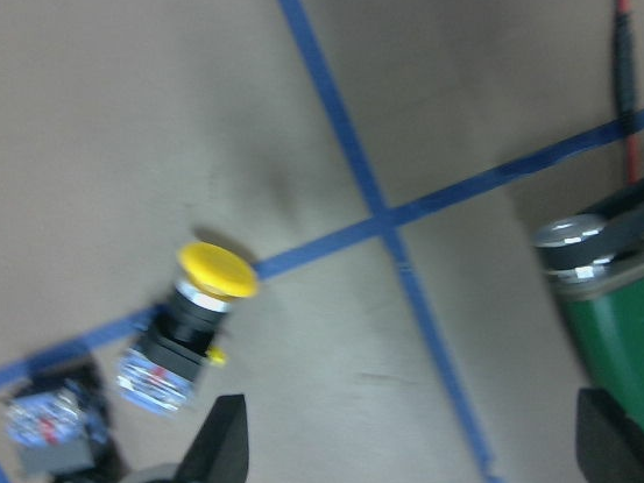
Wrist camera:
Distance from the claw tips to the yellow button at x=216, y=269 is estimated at 125 millimetres.
